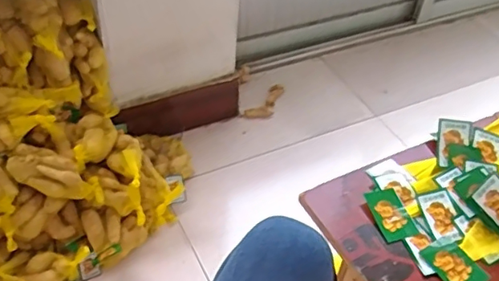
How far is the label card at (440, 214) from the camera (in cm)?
56.6
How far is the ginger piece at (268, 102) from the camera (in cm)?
139.1
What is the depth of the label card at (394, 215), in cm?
57.2
